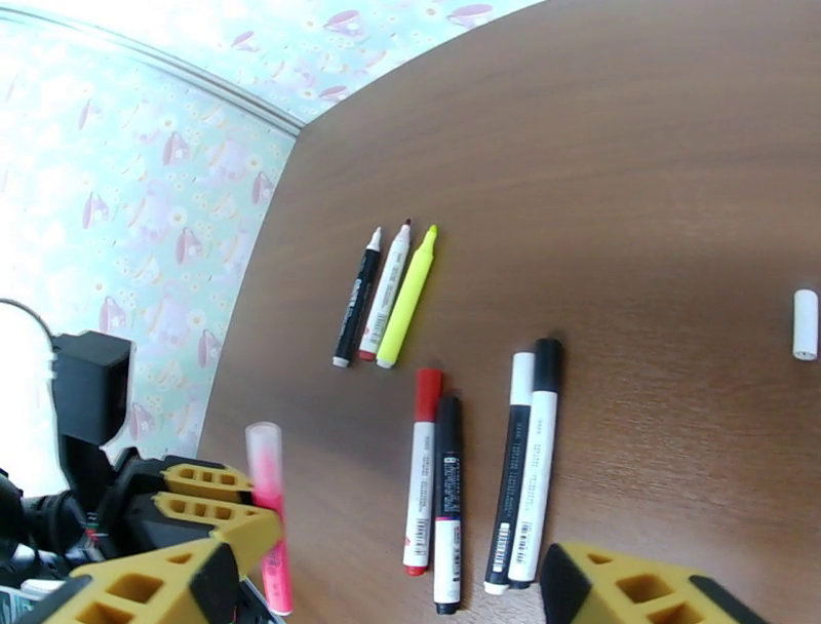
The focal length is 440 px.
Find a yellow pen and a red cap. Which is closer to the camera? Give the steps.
Yellow pen: pixel (423, 257), depth ≈ 34.6 cm
Red cap: pixel (429, 378), depth ≈ 30.4 cm
Compare the depths: 30.4 < 34.6
Answer: red cap
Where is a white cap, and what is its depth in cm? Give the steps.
Position in the image: (522, 360)
Opposite edges: (520, 404), (524, 352)
Apparent span = √((524 - 520)² + (404 - 352)²) = 52 px
True span ≈ 3.1 cm
Distance = focal length × true span / apparent span = 440 × 3.1 / 52 = 26.2 cm
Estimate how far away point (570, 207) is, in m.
0.265
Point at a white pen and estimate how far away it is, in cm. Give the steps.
Position in the image: (397, 255)
Opposite edges: (365, 359), (409, 219)
Apparent span = √((409 - 365)² + (359 - 219)²) = 147 px
True span ≈ 13.0 cm
Distance = focal length × true span / apparent span = 440 × 13.0 / 147 = 38.9 cm
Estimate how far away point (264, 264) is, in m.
0.637
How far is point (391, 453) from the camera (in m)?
0.326
